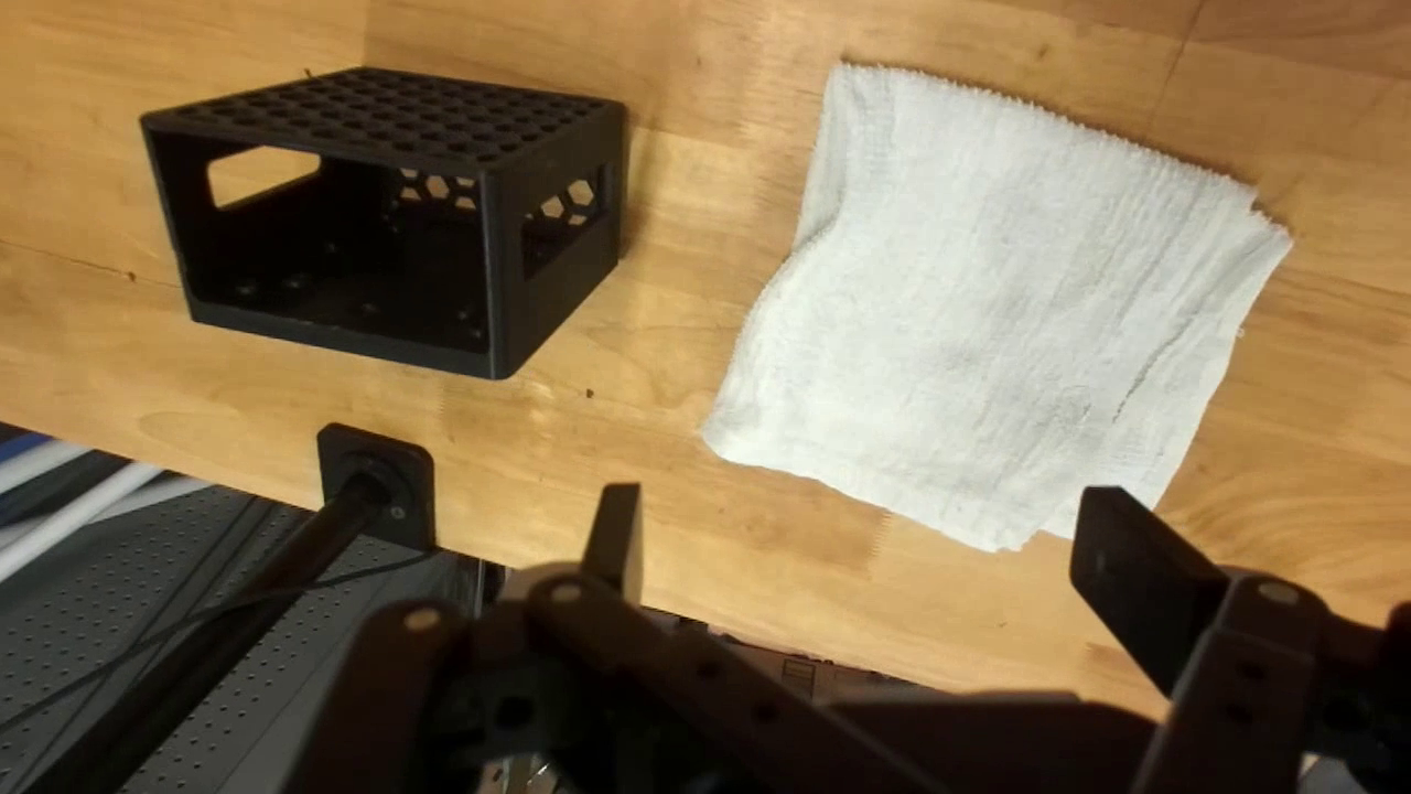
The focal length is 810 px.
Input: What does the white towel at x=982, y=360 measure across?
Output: about 20.5 cm
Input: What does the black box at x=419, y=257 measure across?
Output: about 18.5 cm
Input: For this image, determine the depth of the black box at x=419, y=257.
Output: about 38.0 cm
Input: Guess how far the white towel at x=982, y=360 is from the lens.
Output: about 39.3 cm
